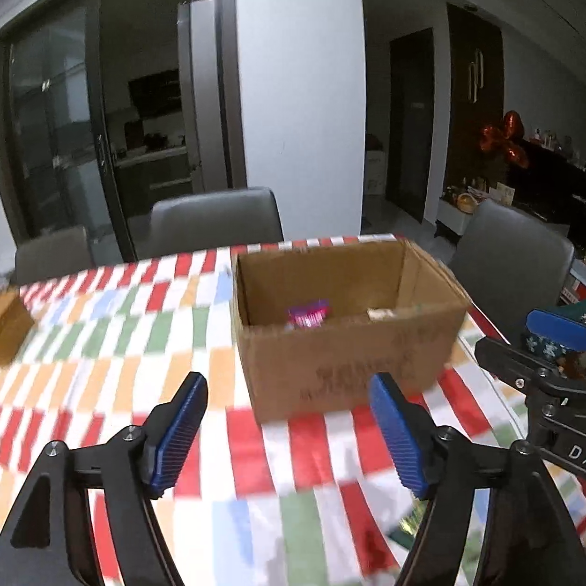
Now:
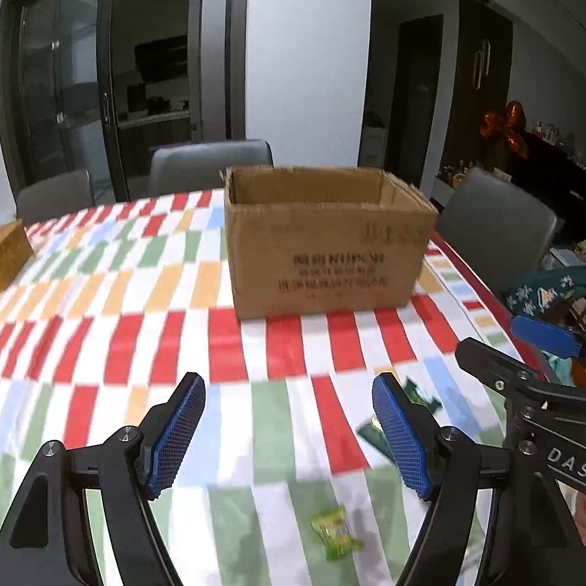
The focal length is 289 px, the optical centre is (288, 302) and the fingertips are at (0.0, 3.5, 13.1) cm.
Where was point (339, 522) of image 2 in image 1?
out of view
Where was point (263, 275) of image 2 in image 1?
[283, 389]
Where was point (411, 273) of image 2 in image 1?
[441, 359]
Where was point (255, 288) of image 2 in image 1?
[275, 401]
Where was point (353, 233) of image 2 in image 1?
[382, 341]
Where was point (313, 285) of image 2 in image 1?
[337, 391]
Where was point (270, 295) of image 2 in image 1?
[291, 405]
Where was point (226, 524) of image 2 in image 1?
out of view
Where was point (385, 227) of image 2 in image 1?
[417, 330]
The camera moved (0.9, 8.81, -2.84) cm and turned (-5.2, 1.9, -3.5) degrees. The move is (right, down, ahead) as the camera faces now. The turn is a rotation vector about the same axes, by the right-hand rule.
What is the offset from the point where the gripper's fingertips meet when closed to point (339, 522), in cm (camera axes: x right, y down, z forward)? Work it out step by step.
Match in image 1: out of view, so can't triangulate
Estimated depth ≈ 17.5 cm
Right of the camera ≈ 4.0 cm
Down from the camera ≈ 17.2 cm
From the fingertips = (right, down, depth) − fingertips = (4.0, 17.2, 17.5) − (0.0, 3.5, 13.1) = (4.0, 13.7, 4.4) cm
Is that point where the fingertips would close? no
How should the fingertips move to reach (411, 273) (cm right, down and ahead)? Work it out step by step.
Match in image 1: (441, 359)
Lens distortion: too large to triangulate
Estimated depth ≈ 33.1 cm
Right of the camera ≈ 15.1 cm
Down from the camera ≈ -3.6 cm
From the fingertips = (right, down, depth) − fingertips = (15.1, -3.6, 33.1) − (0.0, 3.5, 13.1) = (15.1, -7.1, 20.0) cm
Is that point where the fingertips would close? no
